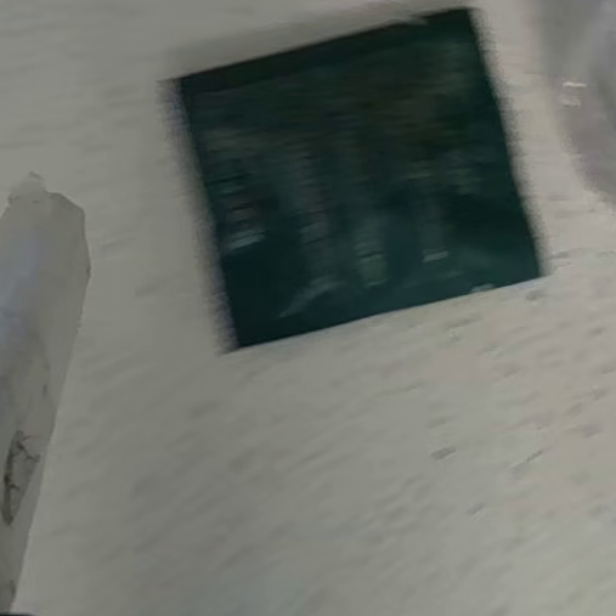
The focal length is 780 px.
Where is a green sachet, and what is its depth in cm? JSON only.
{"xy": [356, 173], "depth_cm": 20.5}
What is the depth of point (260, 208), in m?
0.208
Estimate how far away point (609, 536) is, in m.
0.197
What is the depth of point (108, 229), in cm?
21.3
